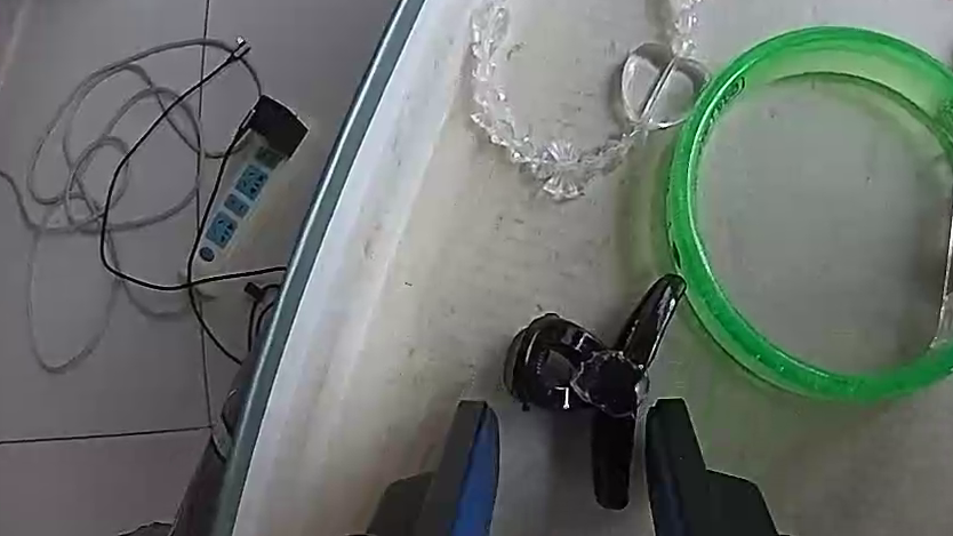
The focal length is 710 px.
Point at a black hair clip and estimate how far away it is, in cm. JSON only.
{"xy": [555, 365], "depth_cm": 12.0}
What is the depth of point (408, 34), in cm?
12.7
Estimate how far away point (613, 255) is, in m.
0.143
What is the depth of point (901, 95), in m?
0.146
